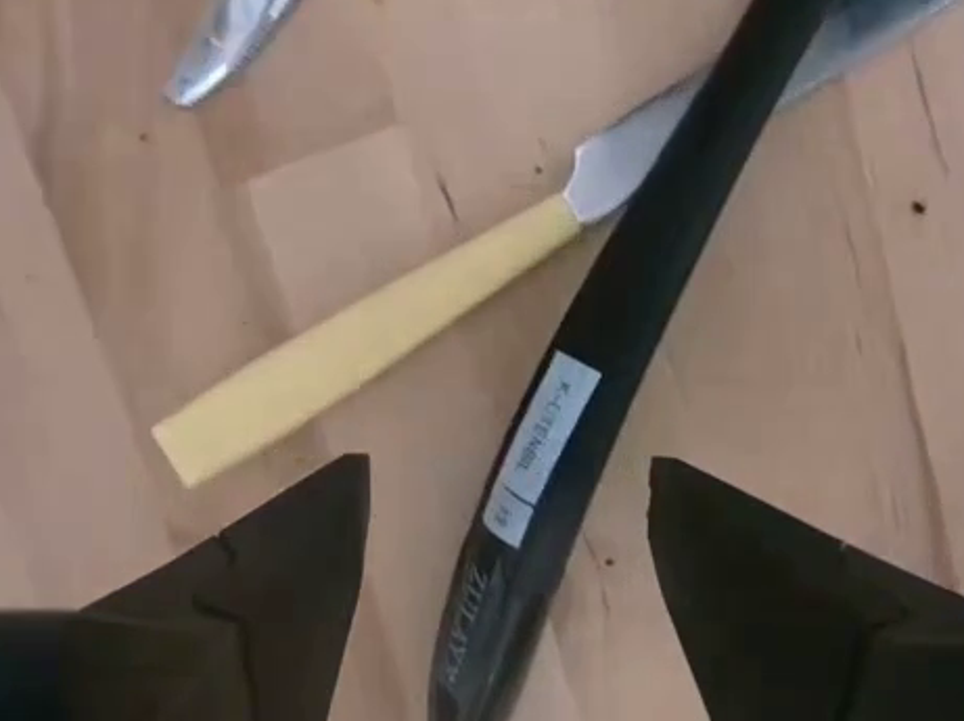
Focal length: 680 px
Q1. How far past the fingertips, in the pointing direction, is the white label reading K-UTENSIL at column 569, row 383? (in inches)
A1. 1.1in

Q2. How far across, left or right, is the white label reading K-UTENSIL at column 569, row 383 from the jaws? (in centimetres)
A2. right 1.2cm

